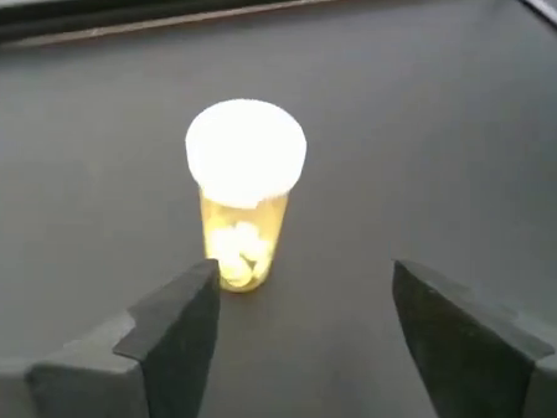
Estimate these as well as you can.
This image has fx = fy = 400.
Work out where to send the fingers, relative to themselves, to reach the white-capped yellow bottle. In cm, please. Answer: Left by 1.5 cm, then up by 3.8 cm, then back by 0.1 cm.
